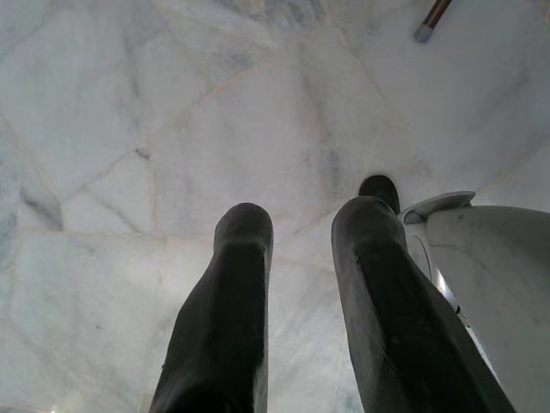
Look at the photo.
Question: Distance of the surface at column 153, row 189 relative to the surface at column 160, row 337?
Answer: 28.4cm

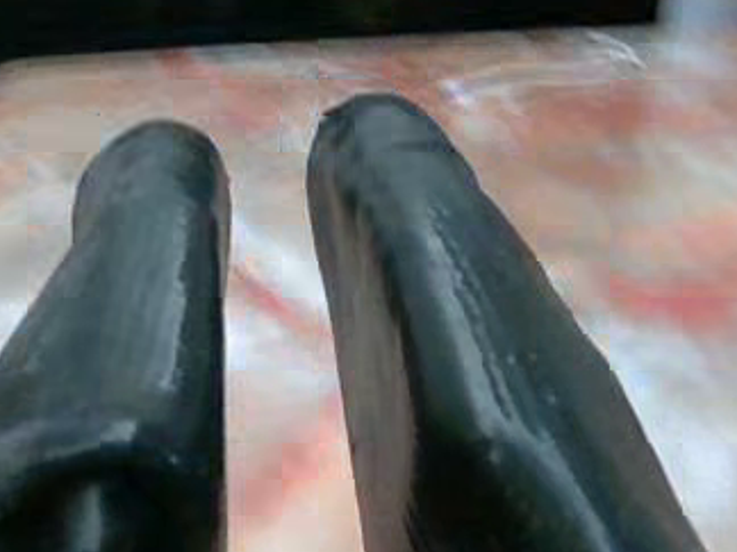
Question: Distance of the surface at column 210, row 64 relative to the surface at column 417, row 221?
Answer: 83.5cm

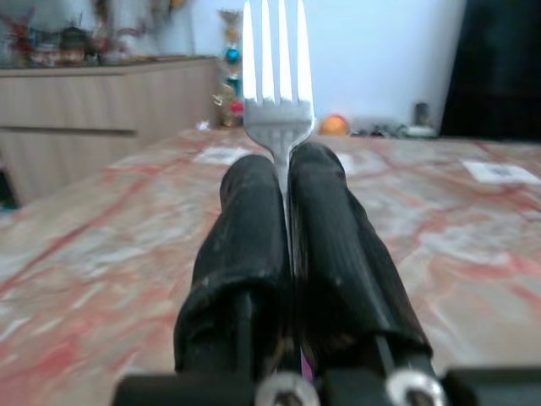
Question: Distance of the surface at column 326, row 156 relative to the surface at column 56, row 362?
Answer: 26.8cm

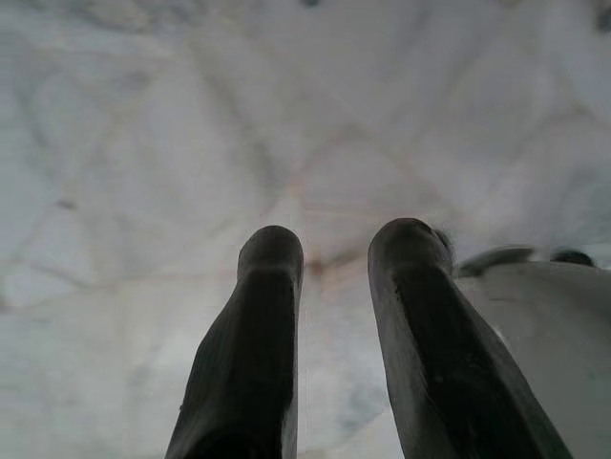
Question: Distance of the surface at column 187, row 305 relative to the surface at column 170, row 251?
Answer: 9.4cm

